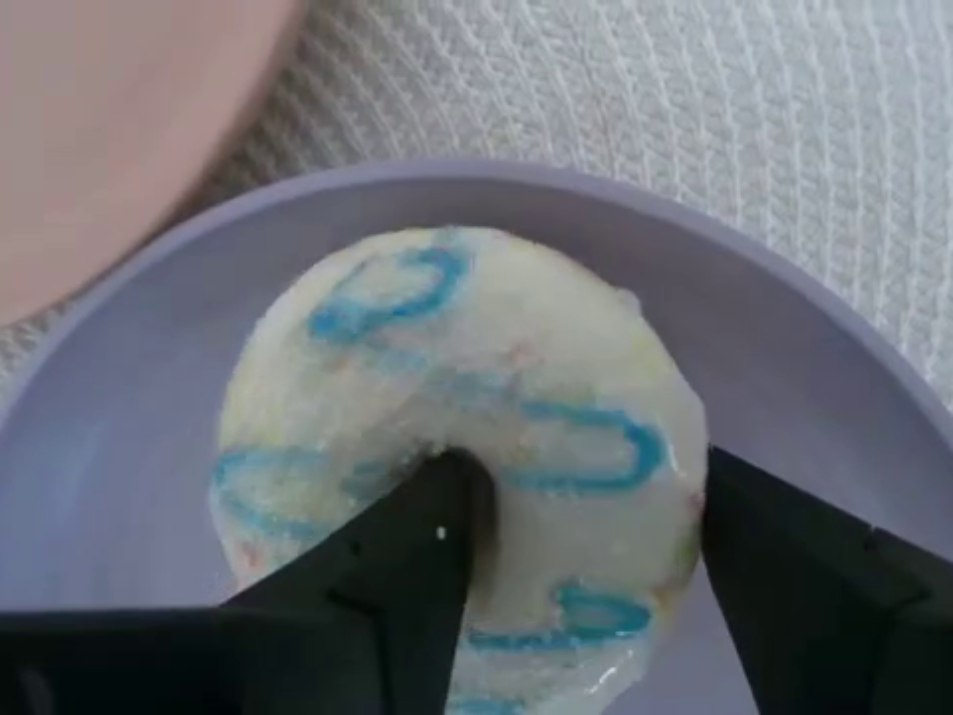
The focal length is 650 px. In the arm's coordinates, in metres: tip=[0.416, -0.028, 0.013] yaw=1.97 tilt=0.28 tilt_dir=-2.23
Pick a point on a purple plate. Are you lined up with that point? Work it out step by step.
Purple plate: pixel (838, 426)
Spot straight below the gripper: (583, 472)
Error right in the picture ≈ 0.042 m
Error up in the picture ≈ 0.008 m
Picture right, in the arm's axes = (cos(yaw), sin(yaw)) = (cos(1.97), sin(1.97)) = (-0.389, 0.921)
Picture up, in the arm's axes = (-sin(yaw), cos(yaw)) = (-0.921, -0.389)
Move = error right * picture right + error up * picture up = 0.042 * (-0.389, 0.921) + 0.008 * (-0.921, -0.389) = (-0.024, 0.036) m
Target = tip + move = (0.416, -0.028) + (-0.024, 0.036) = (0.392, 0.008) m
Length of the move = sqrt((-0.024)^2 + 0.036^2) = 0.043 m
Lined up (within 0.02 m)? 0.043 >= 0.02, so no
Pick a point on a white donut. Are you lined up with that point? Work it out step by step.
White donut: pixel (552, 533)
Spot straight below the gripper: (583, 472)
Error right in the picture ≈ -0.003 m
Error up in the picture ≈ -0.005 m
Picture right, in the arm's axes = (cos(yaw), sin(yaw)) = (cos(1.97), sin(1.97)) = (-0.389, 0.921)
Picture up, in the arm's axes = (-sin(yaw), cos(yaw)) = (-0.921, -0.389)
Move = error right * picture right + error up * picture up = -0.003 * (-0.389, 0.921) + (-0.005) * (-0.921, -0.389) = (0.006, -0.001) m
Target = tip + move = (0.416, -0.028) + (0.006, -0.001) = (0.422, -0.029) m
Length of the move = sqrt(0.006^2 + (-0.001)^2) = 0.006 m
Lined up (within 0.02 m)? 0.006 < 0.02, so yes
